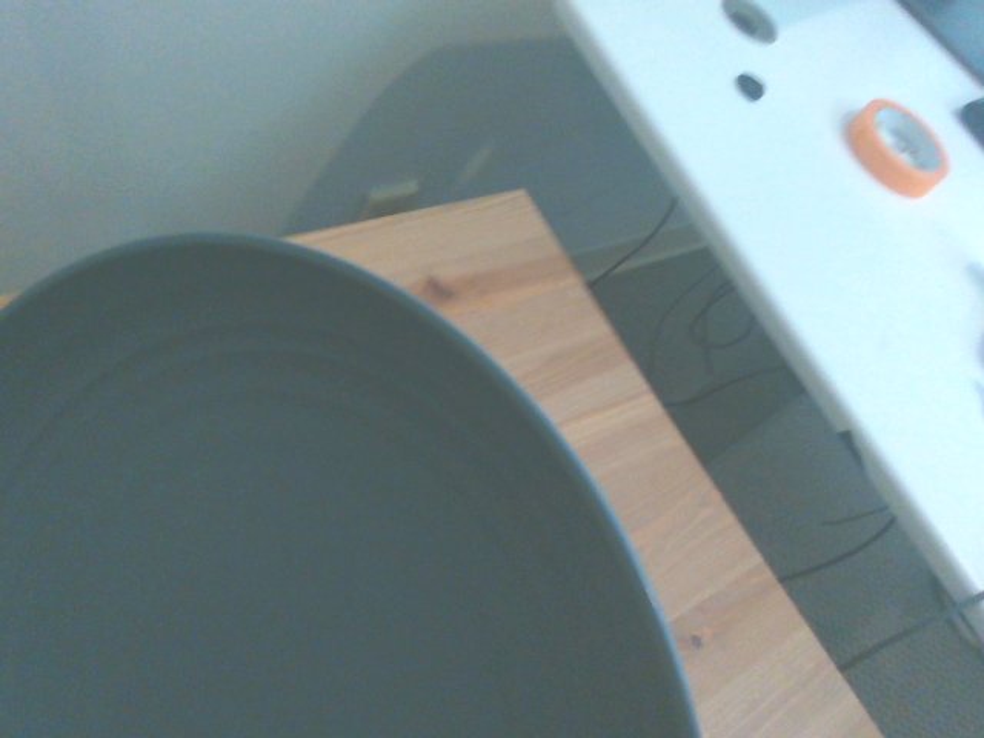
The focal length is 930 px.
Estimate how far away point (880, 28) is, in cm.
106.5
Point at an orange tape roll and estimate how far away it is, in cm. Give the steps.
Position in the image: (897, 146)
Endpoints: (861, 111), (935, 185)
Apparent size = √((935 - 861)² + (185 - 111)²) = 105 px
Actual size ≈ 9.9 cm
Depth = focal length × actual size / apparent size = 930 × 9.9 / 105 = 87.7 cm
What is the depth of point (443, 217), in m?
0.646
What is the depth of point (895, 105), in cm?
92.8
